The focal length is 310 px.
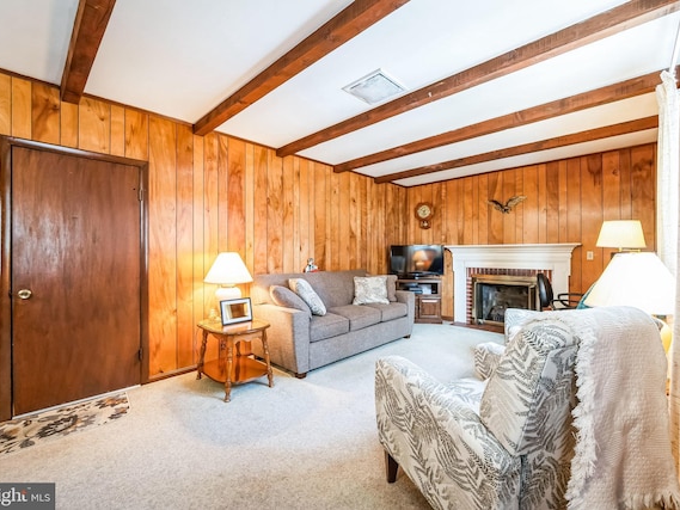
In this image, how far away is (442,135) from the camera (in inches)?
133

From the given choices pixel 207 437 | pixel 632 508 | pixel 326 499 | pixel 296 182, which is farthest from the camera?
pixel 296 182

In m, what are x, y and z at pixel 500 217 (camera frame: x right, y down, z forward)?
(2.53, -0.58, 4.73)

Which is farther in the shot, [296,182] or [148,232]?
[296,182]

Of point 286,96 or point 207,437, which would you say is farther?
point 286,96

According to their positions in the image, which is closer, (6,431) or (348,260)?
(6,431)

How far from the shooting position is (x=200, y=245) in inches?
130

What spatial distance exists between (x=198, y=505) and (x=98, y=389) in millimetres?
1848

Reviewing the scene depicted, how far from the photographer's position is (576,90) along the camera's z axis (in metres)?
2.40

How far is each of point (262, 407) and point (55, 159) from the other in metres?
2.54

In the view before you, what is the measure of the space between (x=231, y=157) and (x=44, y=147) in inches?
59.5

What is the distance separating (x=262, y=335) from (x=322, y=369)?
2.60 feet

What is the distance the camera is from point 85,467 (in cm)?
178

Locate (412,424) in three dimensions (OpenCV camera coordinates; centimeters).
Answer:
(31, 72, 129)

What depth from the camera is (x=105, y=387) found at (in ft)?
9.01

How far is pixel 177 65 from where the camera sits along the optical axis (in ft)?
7.27

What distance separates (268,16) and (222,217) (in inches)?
84.7

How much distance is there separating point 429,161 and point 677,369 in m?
3.88

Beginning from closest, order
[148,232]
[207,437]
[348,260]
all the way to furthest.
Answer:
[207,437] < [148,232] < [348,260]

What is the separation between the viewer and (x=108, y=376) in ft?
9.04

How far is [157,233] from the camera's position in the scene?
301 cm

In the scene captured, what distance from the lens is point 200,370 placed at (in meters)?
2.92

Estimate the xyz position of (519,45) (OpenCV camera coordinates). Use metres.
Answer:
(1.14, -1.33, 1.90)
